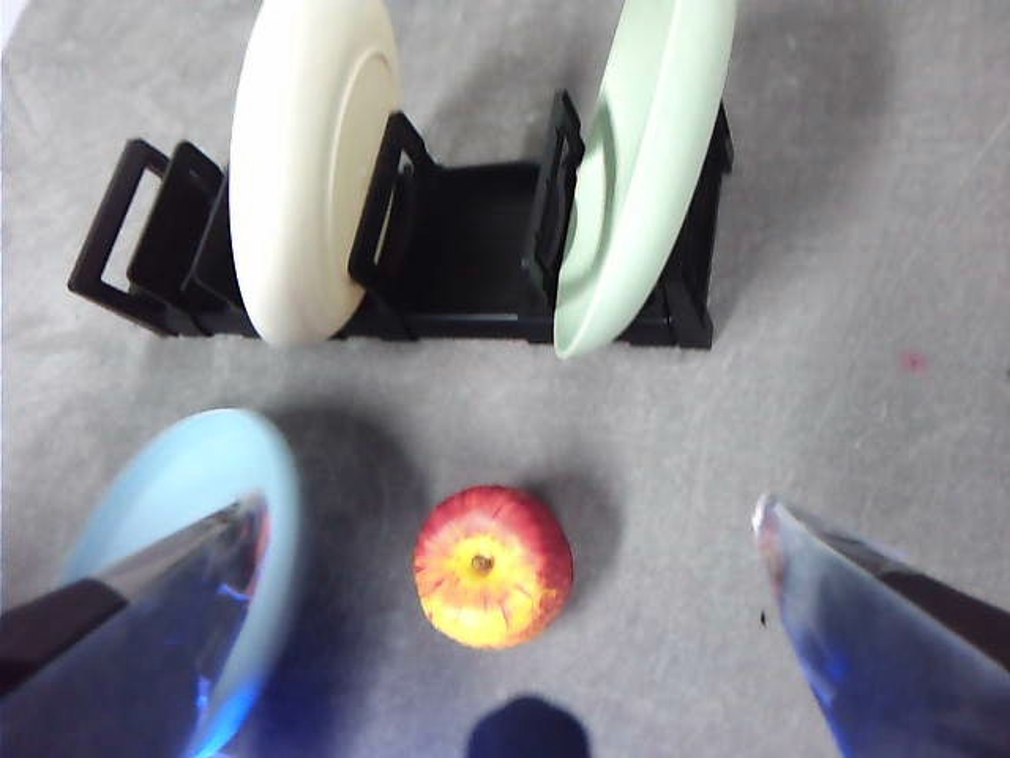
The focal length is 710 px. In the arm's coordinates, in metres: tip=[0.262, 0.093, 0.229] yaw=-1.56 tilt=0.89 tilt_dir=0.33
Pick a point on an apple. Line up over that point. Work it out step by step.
Apple: pixel (493, 564)
Where the gripper would land: (692, 643)
Error right in the picture ≈ -0.074 m
Error up in the picture ≈ 0.028 m
Picture right, in the arm's axes = (cos(yaw), sin(yaw)) = (cos(-1.56), sin(-1.56)) = (0.011, -1.000)
Picture up, in the arm's axes = (-sin(yaw), cos(yaw)) = (1.000, 0.011)
Move = error right · picture right + error up · picture up = -0.074 · (0.011, -1.000) + 0.028 · (1.000, 0.011) = (0.027, 0.074) m
Target = tip + move = (0.262, 0.093) + (0.027, 0.074) = (0.289, 0.167) m
Distance to move = √(0.027² + 0.074²) = 0.079 m
Lined up before the move (within 0.02 m)? 0.079 ≥ 0.02, so no
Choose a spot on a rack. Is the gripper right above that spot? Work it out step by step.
Rack: pixel (458, 255)
Where the gripper would land: (692, 643)
Error right in the picture ≈ -0.118 m
Error up in the picture ≈ 0.228 m
Picture right, in the arm's axes = (cos(yaw), sin(yaw)) = (cos(-1.56), sin(-1.56)) = (0.011, -1.000)
Picture up, in the arm's axes = (-sin(yaw), cos(yaw)) = (1.000, 0.011)
Move = error right · picture right + error up · picture up = -0.118 · (0.011, -1.000) + 0.228 · (1.000, 0.011) = (0.227, 0.121) m
Target = tip + move = (0.262, 0.093) + (0.227, 0.121) = (0.489, 0.214) m
Distance to move = √(0.227² + 0.121²) = 0.257 m
Lined up (within 0.02 m)? 0.257 ≥ 0.02, so no
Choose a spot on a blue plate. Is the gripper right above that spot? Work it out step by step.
Blue plate: pixel (187, 471)
Where the gripper would land: (692, 643)
Error right in the picture ≈ -0.301 m
Error up in the picture ≈ 0.109 m
Picture right, in the arm's axes = (cos(yaw), sin(yaw)) = (cos(-1.56), sin(-1.56)) = (0.011, -1.000)
Picture up, in the arm's axes = (-sin(yaw), cos(yaw)) = (1.000, 0.011)
Move = error right · picture right + error up · picture up = -0.301 · (0.011, -1.000) + 0.109 · (1.000, 0.011) = (0.106, 0.302) m
Target = tip + move = (0.262, 0.093) + (0.106, 0.302) = (0.368, 0.395) m
Distance to move = √(0.106² + 0.302²) = 0.320 m
Lined up (within 0.02 m)? 0.320 ≥ 0.02, so no
